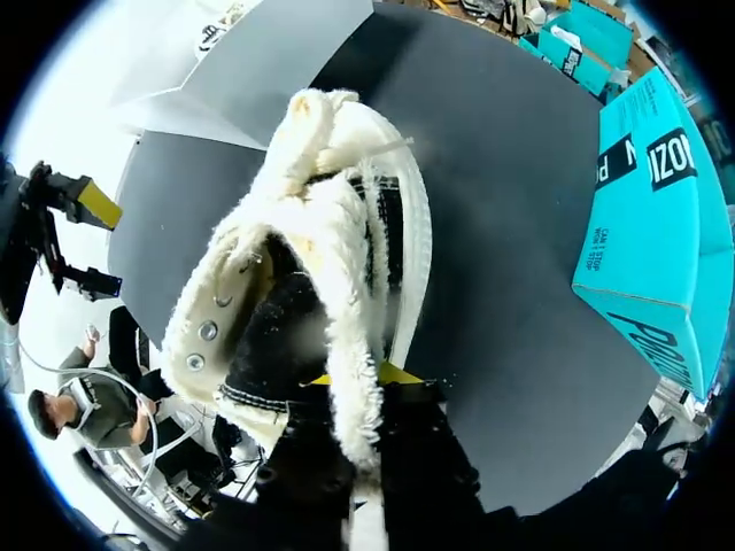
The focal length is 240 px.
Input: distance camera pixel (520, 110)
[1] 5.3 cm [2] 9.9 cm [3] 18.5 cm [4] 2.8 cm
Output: [3] 18.5 cm
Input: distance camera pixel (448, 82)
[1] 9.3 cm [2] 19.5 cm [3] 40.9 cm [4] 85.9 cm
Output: [2] 19.5 cm
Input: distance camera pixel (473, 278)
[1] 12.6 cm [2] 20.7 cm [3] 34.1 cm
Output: [2] 20.7 cm
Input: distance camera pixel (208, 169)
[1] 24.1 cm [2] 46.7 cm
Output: [1] 24.1 cm
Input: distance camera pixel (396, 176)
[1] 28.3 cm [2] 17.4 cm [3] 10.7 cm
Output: [3] 10.7 cm
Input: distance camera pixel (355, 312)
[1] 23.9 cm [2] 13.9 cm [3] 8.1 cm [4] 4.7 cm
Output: [3] 8.1 cm
